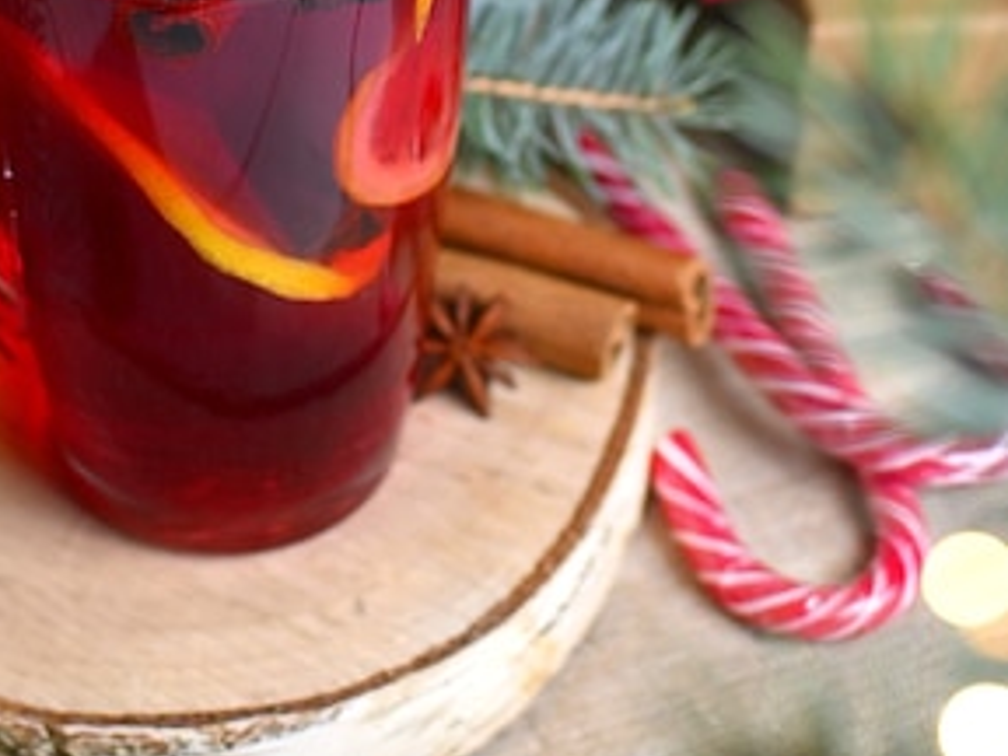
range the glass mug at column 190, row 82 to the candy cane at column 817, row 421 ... 16cm
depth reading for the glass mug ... 56cm
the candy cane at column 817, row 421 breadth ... 4cm
